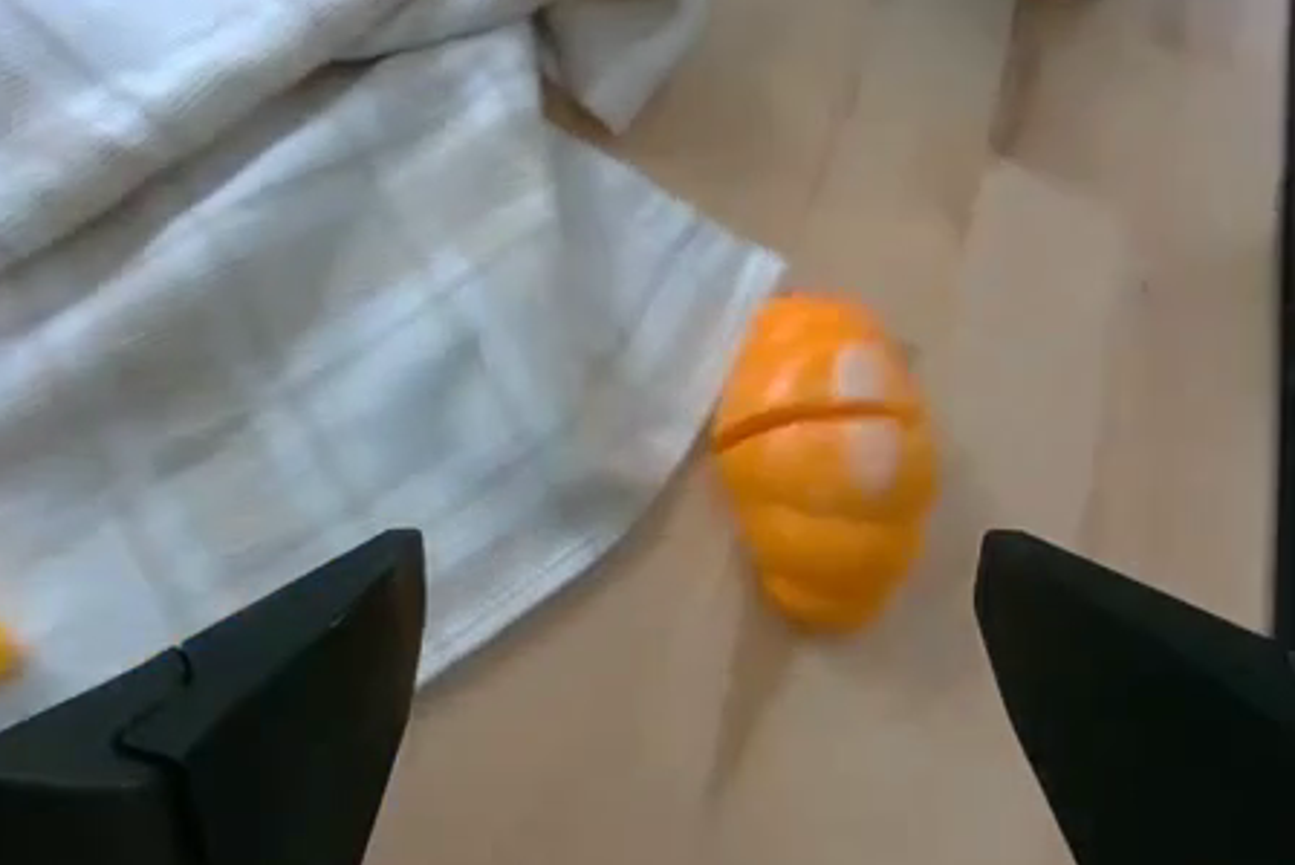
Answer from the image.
Question: In this picture, how far from the camera is the small orange plastic toy fruit seen at column 825, row 452? [meters] A rough figure will do.
Answer: Approx. 0.18 metres.

Question: Hey, how wide's the small orange plastic toy fruit seen at column 825, row 452? [meters] A rough figure will do.
Answer: Approx. 0.04 metres.

Question: how long is the thing, the small orange plastic toy fruit seen at column 825, row 452
[meters] A rough figure will do.
Answer: Approx. 0.07 metres.

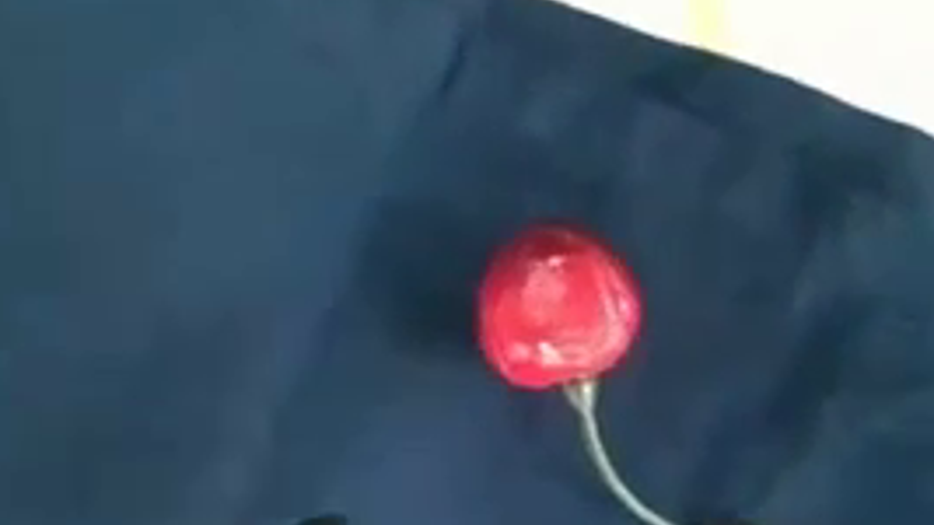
Question: In this picture, how far from the camera is the red cherry? [meters] A rough figure will do.
Answer: Approx. 0.15 metres.

Question: Hey, how wide's the red cherry? [meters] A rough figure will do.
Answer: Approx. 0.02 metres.

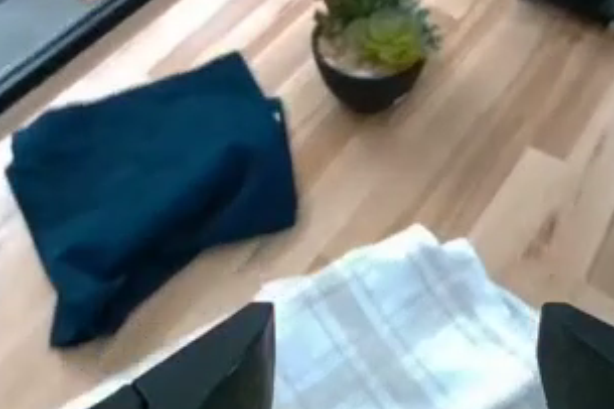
Question: In this picture, how far from the camera is the navy cloth? [meters] A rough figure will do.
Answer: Approx. 0.54 metres.

Question: Hey, how wide's the navy cloth? [meters] A rough figure will do.
Answer: Approx. 0.21 metres.

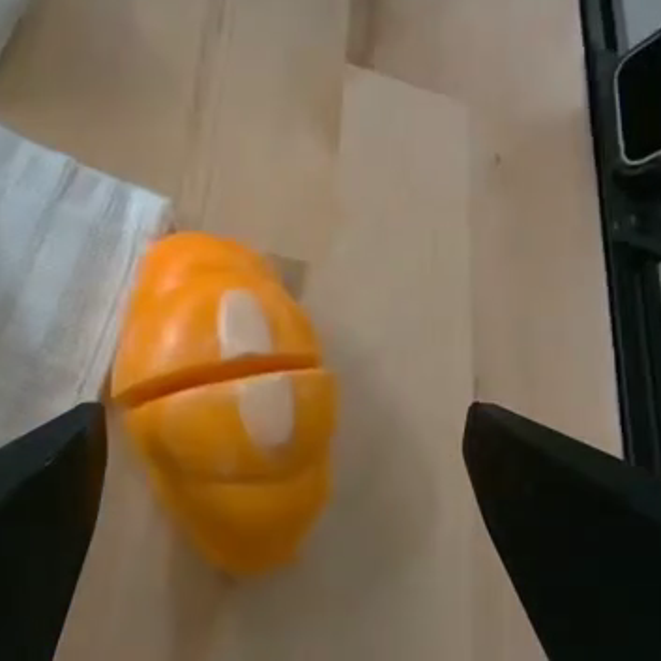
Question: In this picture, how far from the camera is the small orange plastic toy fruit? [meters] A rough figure will do.
Answer: Approx. 0.11 metres.

